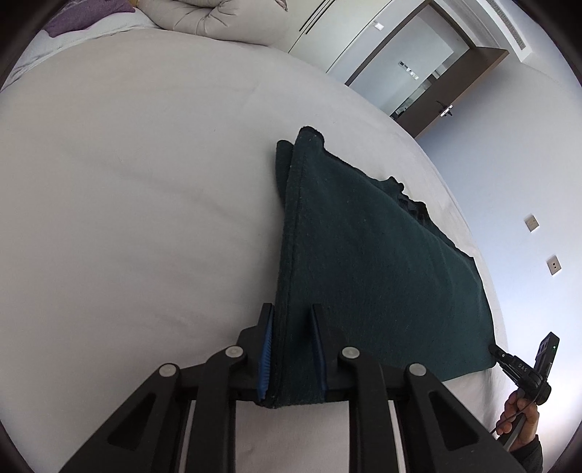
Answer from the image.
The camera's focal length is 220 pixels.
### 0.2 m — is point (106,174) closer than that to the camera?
yes

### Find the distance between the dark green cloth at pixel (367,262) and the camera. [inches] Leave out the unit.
6.9

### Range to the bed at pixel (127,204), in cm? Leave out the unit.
11.1

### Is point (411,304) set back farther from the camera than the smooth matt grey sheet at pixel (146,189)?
yes

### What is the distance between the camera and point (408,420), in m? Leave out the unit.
0.049

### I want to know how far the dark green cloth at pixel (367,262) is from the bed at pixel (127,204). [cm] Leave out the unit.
18.1

